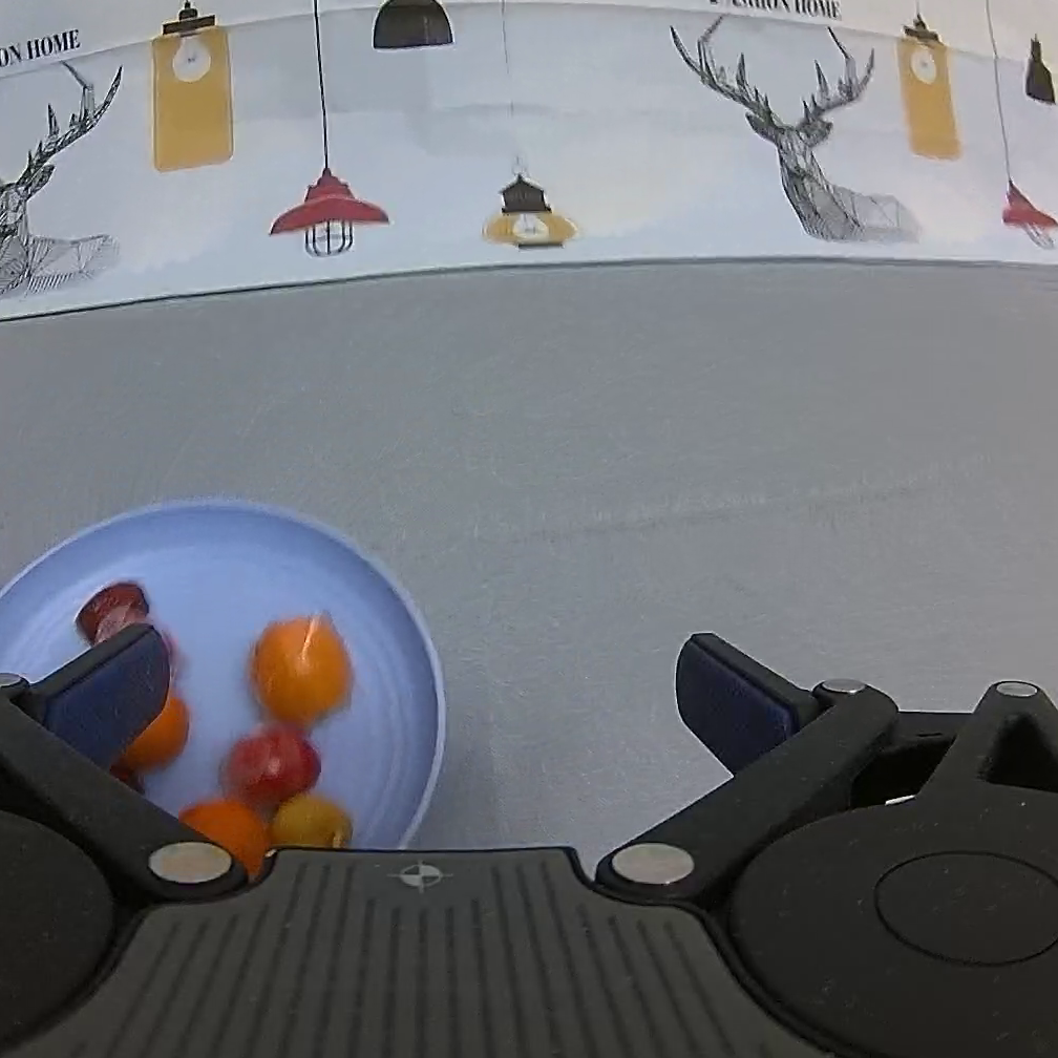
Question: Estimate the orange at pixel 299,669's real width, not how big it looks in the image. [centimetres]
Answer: 3.6 centimetres.

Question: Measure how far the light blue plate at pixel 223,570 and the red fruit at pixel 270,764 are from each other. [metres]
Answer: 0.103 metres.

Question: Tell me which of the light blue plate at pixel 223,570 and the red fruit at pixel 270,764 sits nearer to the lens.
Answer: The red fruit.

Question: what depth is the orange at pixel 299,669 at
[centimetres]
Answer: 26.8 centimetres.

